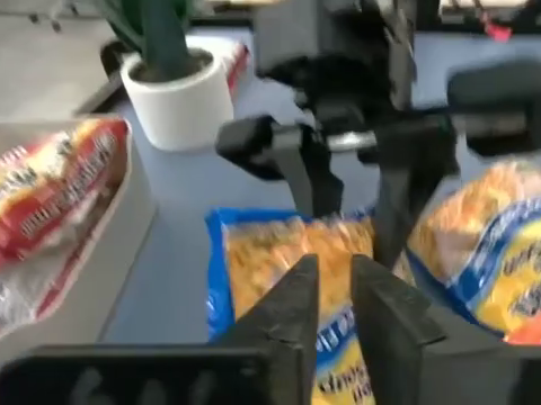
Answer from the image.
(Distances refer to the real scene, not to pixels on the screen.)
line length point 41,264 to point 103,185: 66 millimetres.
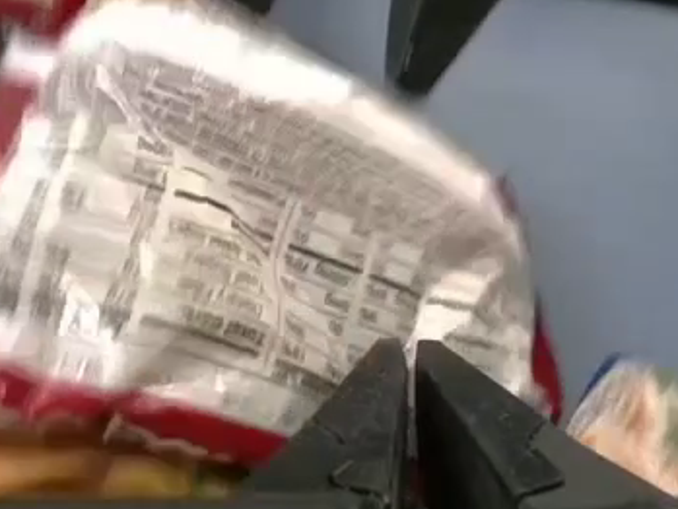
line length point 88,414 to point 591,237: 168 millimetres.
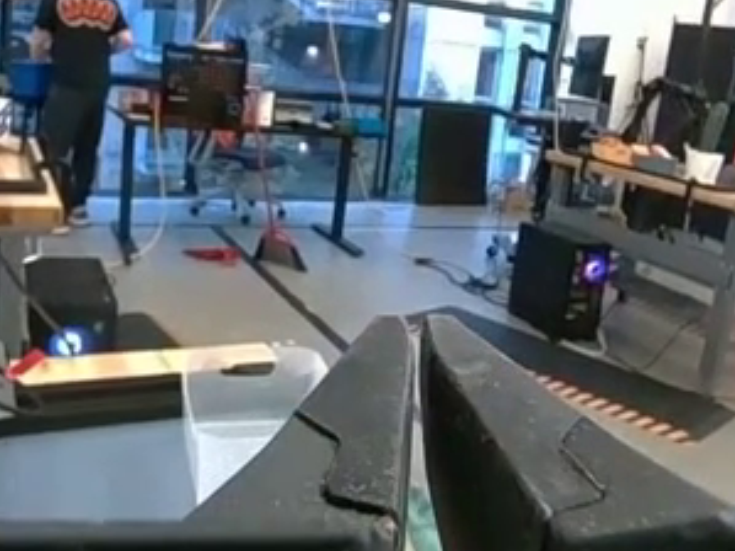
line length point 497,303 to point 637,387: 969 millimetres.
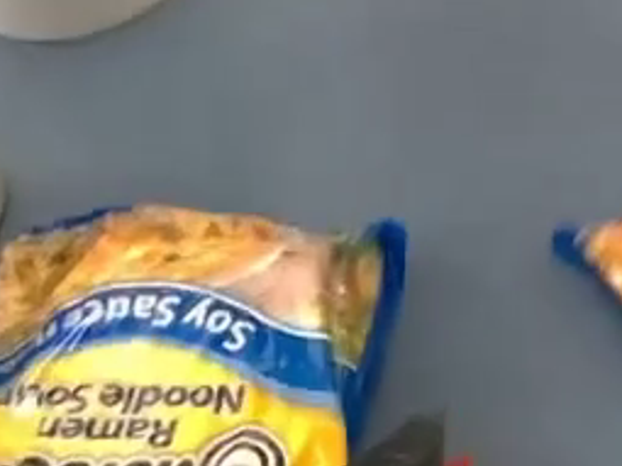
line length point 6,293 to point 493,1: 215 millimetres.
